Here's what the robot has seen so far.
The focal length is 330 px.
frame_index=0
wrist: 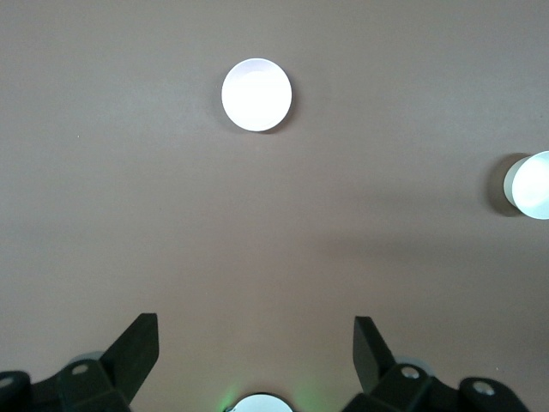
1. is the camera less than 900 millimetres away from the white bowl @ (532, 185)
Yes
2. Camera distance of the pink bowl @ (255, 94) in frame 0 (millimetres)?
603 millimetres
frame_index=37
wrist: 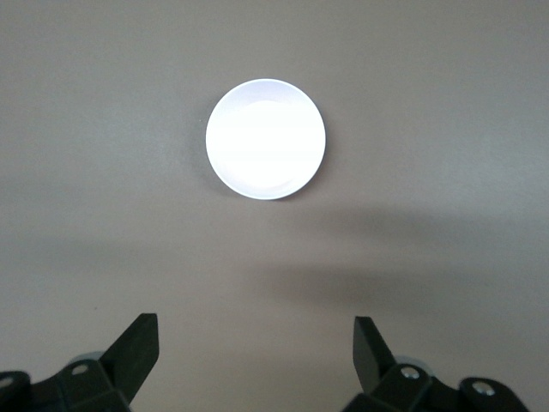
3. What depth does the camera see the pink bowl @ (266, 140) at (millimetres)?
372 millimetres
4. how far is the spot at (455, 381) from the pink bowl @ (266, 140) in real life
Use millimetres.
363 millimetres
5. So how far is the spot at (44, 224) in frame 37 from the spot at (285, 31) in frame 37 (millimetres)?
359 millimetres
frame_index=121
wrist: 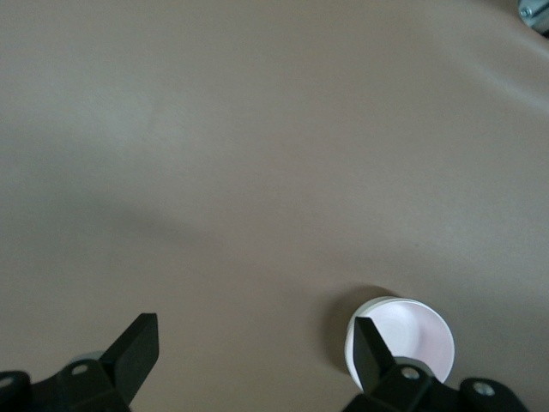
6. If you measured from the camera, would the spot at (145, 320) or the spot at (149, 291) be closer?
The spot at (145, 320)
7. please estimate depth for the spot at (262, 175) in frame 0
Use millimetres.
635 millimetres
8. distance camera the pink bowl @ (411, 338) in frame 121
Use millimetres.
391 millimetres
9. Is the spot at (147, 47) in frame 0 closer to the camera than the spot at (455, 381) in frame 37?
No
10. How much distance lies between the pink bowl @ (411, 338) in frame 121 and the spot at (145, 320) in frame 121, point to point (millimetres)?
346 millimetres
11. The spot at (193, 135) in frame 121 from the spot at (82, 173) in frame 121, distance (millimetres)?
148 millimetres
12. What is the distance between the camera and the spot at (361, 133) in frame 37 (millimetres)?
374 millimetres
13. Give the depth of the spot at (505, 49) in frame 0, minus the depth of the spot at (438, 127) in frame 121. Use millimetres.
170 millimetres
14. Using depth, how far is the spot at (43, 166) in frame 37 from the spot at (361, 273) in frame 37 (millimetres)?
393 millimetres
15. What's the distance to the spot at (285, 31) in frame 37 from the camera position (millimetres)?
366 millimetres
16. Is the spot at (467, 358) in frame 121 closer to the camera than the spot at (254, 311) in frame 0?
Yes
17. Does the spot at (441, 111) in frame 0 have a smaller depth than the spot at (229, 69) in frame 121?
No
